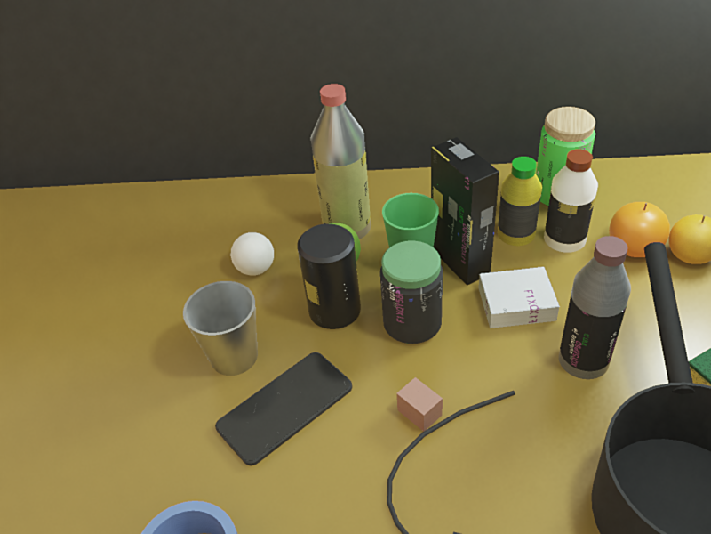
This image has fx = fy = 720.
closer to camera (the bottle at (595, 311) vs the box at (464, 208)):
The bottle.
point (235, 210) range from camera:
1064 mm.
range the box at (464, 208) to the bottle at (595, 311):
200 mm.
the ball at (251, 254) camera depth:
925 mm.
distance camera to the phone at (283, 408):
801 mm.
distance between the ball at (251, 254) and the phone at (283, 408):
220 mm.
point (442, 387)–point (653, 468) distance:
231 mm.
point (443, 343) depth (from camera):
859 mm.
